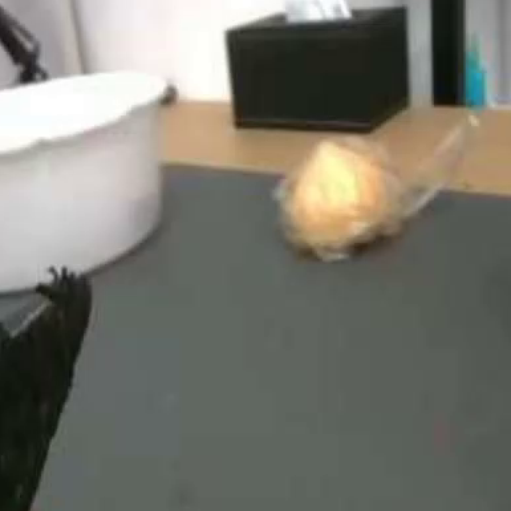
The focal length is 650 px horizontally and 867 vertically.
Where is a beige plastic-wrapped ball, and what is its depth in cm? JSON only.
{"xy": [339, 201], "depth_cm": 46.4}
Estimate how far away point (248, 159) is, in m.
0.73
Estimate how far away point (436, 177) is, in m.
0.58
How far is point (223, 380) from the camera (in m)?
0.37
